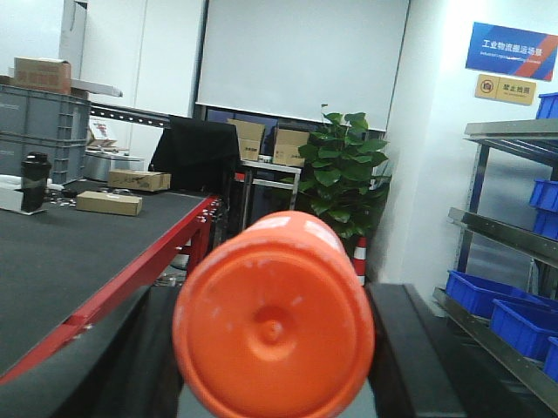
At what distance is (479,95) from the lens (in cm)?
413.0

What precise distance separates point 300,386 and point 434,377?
2.6 centimetres

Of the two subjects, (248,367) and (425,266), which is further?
(425,266)

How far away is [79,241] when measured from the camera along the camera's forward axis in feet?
3.77

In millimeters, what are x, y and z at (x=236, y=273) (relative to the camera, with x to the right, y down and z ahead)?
(-7, 18, 92)

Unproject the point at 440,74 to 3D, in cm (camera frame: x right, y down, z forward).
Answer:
(165.1, -111.2, 416.5)

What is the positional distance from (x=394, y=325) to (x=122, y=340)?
0.06m

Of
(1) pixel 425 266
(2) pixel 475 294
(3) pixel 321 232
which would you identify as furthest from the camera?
(1) pixel 425 266

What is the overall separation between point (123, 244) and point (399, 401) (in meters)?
1.20

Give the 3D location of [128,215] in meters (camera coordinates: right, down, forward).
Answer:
(-0.514, 0.094, 1.582)

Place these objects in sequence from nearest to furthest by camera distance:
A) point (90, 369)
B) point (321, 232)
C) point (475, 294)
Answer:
point (90, 369) < point (321, 232) < point (475, 294)

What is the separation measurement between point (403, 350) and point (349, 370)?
0.01 metres

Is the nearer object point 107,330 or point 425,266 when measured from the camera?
point 107,330

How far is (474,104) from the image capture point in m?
4.13

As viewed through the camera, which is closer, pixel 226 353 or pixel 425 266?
pixel 226 353

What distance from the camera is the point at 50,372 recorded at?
7.4cm

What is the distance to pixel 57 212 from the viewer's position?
4.811ft

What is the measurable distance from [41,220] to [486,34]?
13.962 ft

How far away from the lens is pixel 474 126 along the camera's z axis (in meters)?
3.58

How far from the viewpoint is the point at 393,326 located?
8.9cm

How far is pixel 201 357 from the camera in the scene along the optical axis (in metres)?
0.09

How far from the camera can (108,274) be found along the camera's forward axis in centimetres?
96.4

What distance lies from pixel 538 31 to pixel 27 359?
16.190ft
